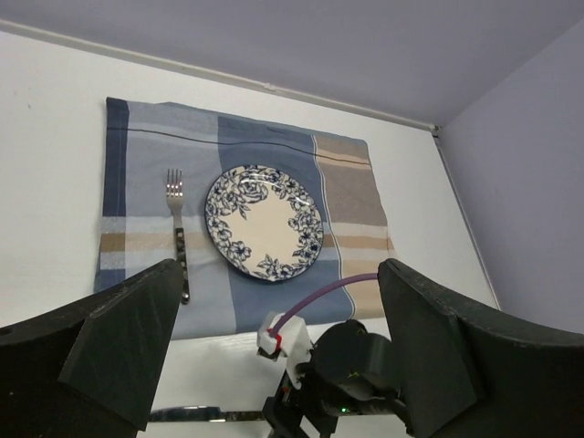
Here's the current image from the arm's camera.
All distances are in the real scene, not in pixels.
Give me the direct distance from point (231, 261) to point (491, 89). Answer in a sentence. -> The vector from point (231, 261) to point (491, 89) has a length of 81.6 centimetres.
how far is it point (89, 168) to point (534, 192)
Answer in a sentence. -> Going straight from point (89, 168) to point (534, 192) covers 90.0 centimetres.
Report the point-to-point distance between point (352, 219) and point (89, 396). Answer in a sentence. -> Measured point to point, point (352, 219) and point (89, 396) are 65.5 centimetres apart.
